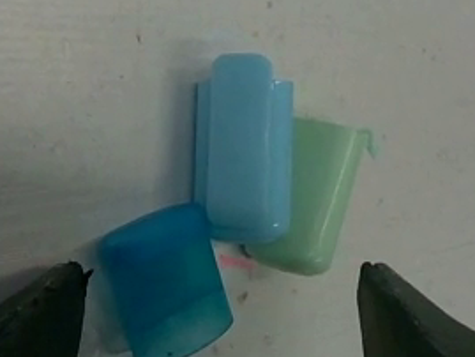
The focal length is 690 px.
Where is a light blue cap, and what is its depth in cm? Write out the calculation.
Location: (242, 142)
Edges: (241, 244), (245, 53)
Size in the image = √((245 − 241)² + (244 − 53)²) = 191 px
Real size ≈ 4.5 cm
Depth = focal length × real size / size in the image = 690 × 4.5 / 191 = 16.3 cm
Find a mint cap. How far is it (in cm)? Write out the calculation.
Location: (311, 195)
Edges: (282, 269), (336, 124)
Size in the image = √((336 − 282)² + (269 − 124)²) = 155 px
Real size ≈ 4.1 cm
Depth = focal length × real size / size in the image = 690 × 4.1 / 155 = 18.3 cm
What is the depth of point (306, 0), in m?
0.200
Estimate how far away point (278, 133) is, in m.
0.165
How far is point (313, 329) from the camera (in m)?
0.205
